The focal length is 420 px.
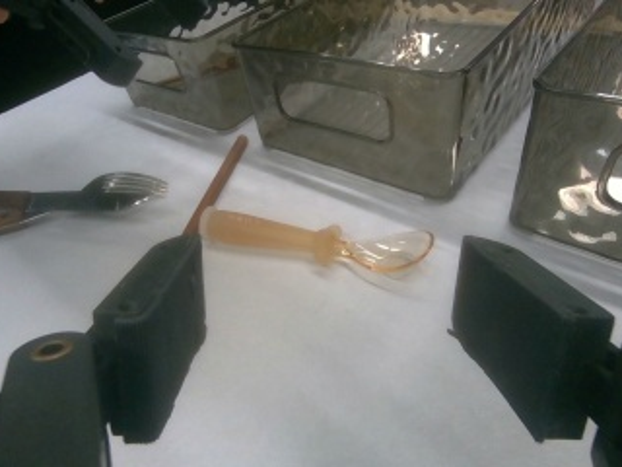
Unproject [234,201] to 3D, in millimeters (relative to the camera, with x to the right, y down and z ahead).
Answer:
(-50, -21, 275)

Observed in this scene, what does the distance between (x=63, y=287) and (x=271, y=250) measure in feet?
0.410

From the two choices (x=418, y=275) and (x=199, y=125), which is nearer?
(x=418, y=275)

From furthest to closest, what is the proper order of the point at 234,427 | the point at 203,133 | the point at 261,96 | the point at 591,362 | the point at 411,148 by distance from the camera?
the point at 203,133, the point at 261,96, the point at 411,148, the point at 234,427, the point at 591,362

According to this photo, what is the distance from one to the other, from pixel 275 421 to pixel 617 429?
5.07 inches

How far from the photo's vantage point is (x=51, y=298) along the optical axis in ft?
0.770

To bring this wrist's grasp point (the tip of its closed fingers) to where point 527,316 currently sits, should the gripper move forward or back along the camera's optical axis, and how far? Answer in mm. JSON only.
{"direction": "back", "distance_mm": 36}

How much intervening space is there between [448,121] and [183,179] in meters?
0.186

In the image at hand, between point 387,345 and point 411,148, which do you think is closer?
point 387,345

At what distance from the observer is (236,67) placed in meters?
0.320

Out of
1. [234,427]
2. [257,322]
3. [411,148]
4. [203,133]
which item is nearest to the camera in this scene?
[234,427]

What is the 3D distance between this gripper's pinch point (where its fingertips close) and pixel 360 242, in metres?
0.122

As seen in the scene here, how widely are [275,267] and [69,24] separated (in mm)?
150

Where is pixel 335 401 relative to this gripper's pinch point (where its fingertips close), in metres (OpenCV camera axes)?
(0.006, 0.061, 0.058)

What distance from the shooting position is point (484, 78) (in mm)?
212

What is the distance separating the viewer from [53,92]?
0.474 m

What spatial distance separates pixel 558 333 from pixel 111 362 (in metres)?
0.070

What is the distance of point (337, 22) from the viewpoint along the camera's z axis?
1.123ft

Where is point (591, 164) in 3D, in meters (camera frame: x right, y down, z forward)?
(0.113, -0.028, 0.175)

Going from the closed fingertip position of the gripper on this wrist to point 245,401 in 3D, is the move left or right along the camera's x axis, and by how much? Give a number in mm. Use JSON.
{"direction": "left", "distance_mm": 31}

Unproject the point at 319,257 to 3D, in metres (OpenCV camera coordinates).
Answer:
(0.004, 0.013, 0.226)

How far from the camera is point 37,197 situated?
11.32 inches

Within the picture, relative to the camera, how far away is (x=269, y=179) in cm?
28.7

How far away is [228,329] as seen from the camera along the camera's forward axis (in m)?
0.202

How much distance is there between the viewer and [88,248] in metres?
0.263

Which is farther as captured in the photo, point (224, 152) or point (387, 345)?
point (224, 152)

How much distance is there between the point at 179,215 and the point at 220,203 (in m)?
0.028
